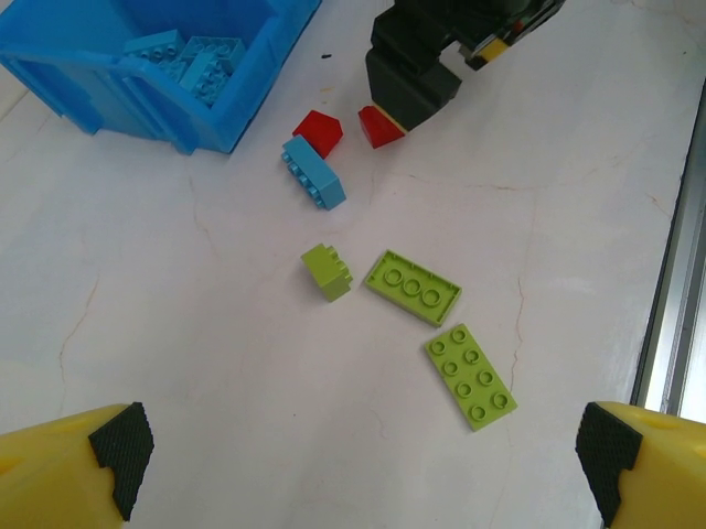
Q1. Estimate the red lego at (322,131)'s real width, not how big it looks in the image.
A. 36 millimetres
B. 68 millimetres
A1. A. 36 millimetres

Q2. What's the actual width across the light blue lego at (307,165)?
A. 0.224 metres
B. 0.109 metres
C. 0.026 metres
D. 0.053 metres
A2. C. 0.026 metres

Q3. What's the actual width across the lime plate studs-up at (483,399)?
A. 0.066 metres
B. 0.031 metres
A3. B. 0.031 metres

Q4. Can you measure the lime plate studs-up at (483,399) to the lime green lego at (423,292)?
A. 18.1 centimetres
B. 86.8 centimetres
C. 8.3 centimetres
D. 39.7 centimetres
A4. C. 8.3 centimetres

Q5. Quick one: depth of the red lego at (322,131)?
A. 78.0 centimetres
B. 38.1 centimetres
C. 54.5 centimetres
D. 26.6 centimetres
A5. B. 38.1 centimetres

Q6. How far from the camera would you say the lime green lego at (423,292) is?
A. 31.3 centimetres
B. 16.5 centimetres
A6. A. 31.3 centimetres

